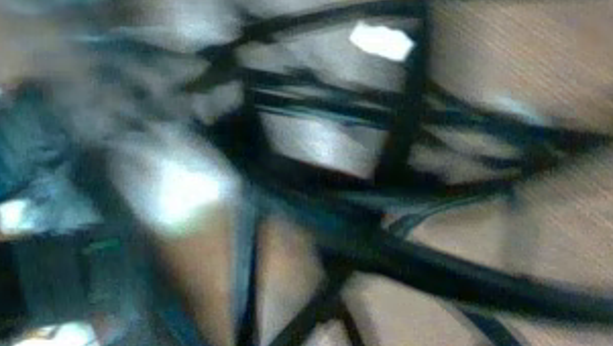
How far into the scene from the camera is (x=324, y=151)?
1.132 feet

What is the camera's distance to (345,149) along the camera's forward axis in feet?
1.103

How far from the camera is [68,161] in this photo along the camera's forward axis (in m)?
0.485

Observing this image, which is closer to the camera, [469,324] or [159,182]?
[469,324]

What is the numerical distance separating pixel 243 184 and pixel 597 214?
0.189 meters

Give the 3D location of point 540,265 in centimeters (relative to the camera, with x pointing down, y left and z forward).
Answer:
(3.7, -9.4, 27.8)

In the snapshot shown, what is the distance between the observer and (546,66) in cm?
27.2

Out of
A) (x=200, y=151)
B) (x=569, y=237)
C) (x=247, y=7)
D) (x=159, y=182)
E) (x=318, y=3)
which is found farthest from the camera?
(x=159, y=182)

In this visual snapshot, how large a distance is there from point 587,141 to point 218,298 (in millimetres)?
228

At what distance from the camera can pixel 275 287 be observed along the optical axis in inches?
14.48

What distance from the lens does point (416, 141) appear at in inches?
12.24

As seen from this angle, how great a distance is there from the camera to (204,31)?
1.304 ft

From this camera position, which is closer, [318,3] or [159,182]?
[318,3]

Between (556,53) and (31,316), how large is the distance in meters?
0.323

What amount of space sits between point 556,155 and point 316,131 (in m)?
0.121

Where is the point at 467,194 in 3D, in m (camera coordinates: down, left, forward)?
(0.009, -0.069, 0.296)

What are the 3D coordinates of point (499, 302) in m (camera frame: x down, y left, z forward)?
(0.054, -0.081, 0.290)

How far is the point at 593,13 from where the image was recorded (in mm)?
260

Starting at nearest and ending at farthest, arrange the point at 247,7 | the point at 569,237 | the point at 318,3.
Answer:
the point at 569,237, the point at 318,3, the point at 247,7

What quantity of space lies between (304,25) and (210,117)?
0.285 feet

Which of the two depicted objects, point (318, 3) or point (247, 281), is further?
point (247, 281)

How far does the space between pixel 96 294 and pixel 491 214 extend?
0.267 m

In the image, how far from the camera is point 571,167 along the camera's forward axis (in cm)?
26.9
